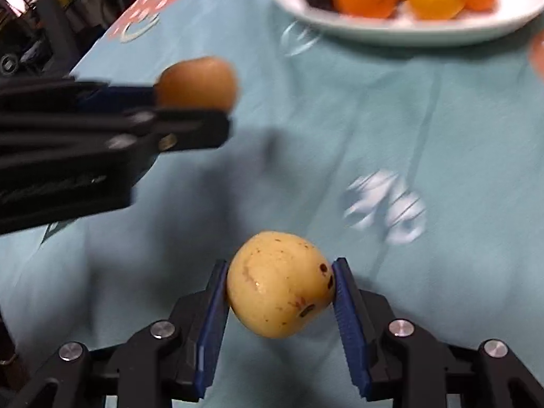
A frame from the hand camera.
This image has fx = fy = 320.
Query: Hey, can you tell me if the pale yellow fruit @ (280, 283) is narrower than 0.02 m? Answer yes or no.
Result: No.
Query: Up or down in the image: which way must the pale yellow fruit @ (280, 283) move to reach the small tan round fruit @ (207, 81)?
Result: up
